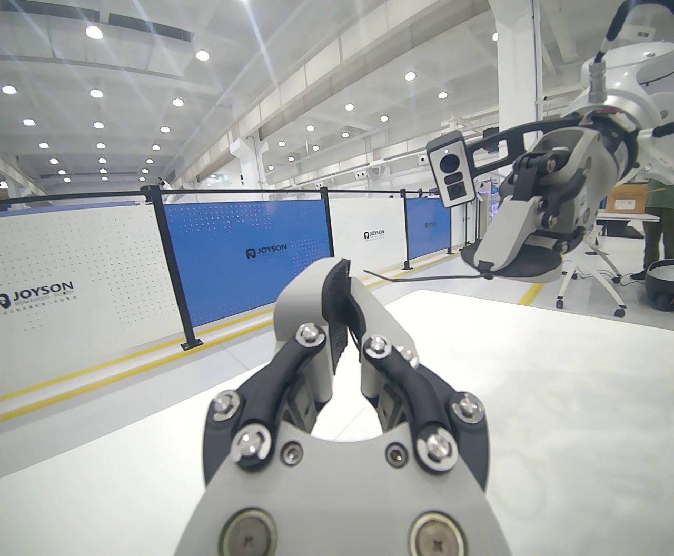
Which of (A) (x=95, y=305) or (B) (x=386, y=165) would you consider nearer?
(A) (x=95, y=305)

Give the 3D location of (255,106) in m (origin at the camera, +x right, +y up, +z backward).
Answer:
(-1.698, 3.343, -4.768)

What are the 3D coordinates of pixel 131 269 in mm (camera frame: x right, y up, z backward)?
(-1407, 57, -1621)

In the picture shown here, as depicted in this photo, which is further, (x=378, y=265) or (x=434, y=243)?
(x=434, y=243)

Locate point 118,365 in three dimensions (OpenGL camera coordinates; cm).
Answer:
(-151.3, -58.7, -161.5)

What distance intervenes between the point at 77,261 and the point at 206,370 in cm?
102.4

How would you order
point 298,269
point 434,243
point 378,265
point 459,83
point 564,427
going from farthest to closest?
point 459,83, point 434,243, point 378,265, point 298,269, point 564,427

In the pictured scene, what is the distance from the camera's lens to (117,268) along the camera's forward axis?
156.9cm

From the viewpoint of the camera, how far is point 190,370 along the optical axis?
154.8cm

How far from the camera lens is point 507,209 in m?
0.194

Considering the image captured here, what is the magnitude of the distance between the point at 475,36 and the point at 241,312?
4.963 metres

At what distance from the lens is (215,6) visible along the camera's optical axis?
9.167 feet

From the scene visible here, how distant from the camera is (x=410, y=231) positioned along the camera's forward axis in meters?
3.494

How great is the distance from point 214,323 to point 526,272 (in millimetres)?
2303

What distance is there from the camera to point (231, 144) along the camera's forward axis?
534.1 cm

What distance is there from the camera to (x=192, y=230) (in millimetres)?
1822

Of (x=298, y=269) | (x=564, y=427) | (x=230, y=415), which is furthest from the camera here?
(x=298, y=269)

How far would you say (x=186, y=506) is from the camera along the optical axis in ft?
0.753

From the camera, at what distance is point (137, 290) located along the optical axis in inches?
65.22

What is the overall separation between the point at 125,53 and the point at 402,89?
4309mm

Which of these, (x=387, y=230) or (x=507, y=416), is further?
(x=387, y=230)

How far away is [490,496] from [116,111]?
6.462 m

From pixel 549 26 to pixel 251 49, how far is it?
4.195 m
